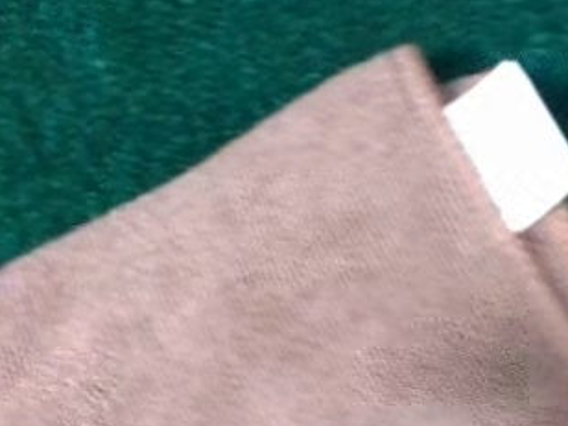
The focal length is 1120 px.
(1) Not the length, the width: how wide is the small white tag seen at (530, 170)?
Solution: 1.6 cm
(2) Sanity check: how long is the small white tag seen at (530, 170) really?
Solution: 2.7 cm
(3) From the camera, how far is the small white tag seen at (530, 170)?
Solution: 20.2 cm
